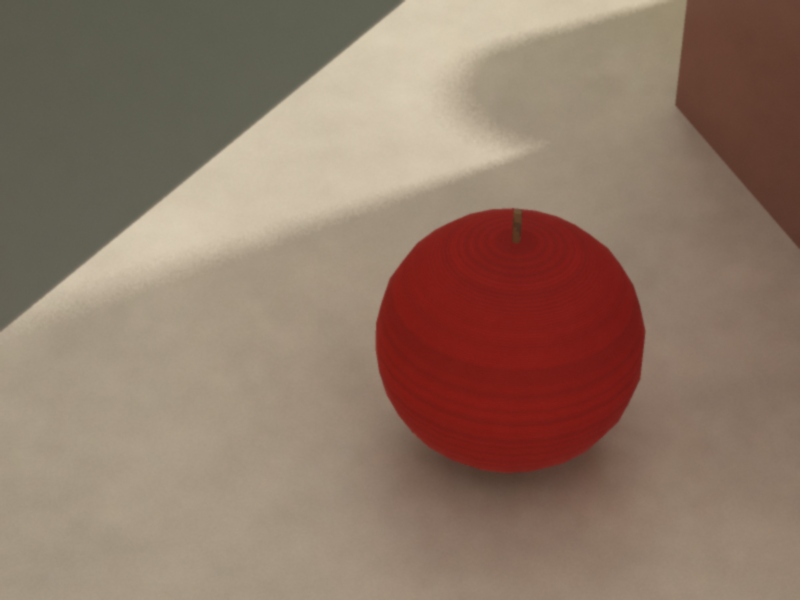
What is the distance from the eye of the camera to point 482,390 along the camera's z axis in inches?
24.65

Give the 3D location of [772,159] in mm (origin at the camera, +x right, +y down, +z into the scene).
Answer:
(126, -48, 766)

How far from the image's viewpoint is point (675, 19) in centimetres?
87.8

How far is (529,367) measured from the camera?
2.046 ft

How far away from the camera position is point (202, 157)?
7.742ft

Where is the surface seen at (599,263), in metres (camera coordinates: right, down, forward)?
(0.057, -0.010, 0.642)

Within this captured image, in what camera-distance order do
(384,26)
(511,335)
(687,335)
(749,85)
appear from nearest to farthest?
(511,335) < (687,335) < (749,85) < (384,26)

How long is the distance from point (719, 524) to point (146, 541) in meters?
0.17

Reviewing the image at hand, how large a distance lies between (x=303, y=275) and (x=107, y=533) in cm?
13.3

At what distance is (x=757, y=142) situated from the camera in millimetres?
774

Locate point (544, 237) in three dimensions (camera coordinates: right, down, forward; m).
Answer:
(0.041, -0.018, 0.642)

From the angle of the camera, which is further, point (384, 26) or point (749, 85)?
point (384, 26)

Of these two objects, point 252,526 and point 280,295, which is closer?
point 252,526

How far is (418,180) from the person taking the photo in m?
0.79

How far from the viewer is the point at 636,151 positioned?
2.642ft

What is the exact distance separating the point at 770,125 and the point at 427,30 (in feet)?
0.53

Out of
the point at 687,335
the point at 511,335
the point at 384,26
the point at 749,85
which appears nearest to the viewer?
the point at 511,335

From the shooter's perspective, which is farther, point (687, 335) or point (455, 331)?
point (687, 335)

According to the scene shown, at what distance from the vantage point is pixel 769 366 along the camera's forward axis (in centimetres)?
71.2

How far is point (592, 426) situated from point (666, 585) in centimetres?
4.9

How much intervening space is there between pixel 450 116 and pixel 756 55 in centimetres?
11.9

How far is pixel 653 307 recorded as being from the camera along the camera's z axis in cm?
73.4

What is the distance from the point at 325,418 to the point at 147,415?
0.05m
